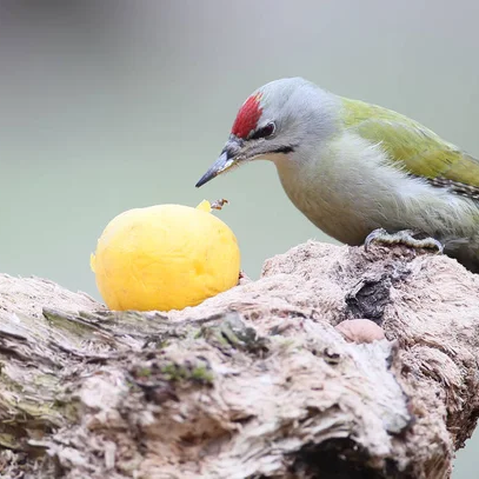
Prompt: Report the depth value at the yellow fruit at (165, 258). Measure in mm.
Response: 700

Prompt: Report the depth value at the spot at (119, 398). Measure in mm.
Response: 585

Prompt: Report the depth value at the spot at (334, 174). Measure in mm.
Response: 831

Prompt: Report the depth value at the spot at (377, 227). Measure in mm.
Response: 832

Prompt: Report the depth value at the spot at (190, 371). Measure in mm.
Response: 579

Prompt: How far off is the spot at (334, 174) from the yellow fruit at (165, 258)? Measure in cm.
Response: 17.8

